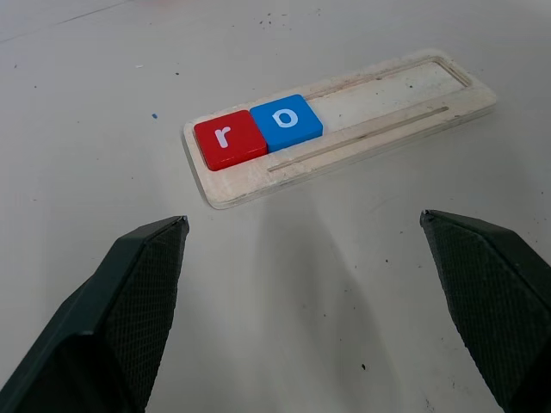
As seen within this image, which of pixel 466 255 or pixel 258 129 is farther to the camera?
pixel 258 129

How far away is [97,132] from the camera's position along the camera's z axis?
18.5 cm

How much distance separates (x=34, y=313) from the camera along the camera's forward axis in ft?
0.420

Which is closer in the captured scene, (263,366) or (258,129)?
(263,366)

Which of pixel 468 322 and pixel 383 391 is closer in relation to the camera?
pixel 468 322

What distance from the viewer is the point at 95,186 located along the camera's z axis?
16.3cm

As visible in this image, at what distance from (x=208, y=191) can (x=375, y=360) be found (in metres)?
0.099

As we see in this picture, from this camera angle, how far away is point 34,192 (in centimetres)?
16.2

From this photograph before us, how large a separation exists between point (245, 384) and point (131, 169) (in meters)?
0.113

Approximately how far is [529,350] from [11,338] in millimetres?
157

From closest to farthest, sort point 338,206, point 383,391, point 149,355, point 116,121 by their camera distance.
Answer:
point 149,355 < point 383,391 < point 338,206 < point 116,121

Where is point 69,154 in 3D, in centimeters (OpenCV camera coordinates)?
(-10.8, -2.7, 17.6)

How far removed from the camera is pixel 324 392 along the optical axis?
0.113m

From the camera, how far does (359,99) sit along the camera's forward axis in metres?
0.193

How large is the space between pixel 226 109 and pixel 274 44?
0.235ft

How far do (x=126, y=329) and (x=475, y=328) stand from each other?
7.5 centimetres

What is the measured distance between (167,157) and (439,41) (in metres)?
0.189

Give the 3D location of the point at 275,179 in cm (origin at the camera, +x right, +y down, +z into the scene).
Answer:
(-0.1, -1.3, 16.4)

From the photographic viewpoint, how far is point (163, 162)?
6.72 inches

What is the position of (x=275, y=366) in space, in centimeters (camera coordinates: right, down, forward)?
(0.0, 5.6, 11.7)

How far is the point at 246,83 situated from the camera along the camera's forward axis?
0.666ft

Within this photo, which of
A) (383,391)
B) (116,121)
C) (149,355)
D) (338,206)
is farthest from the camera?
(116,121)

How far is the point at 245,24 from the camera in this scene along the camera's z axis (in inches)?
9.59
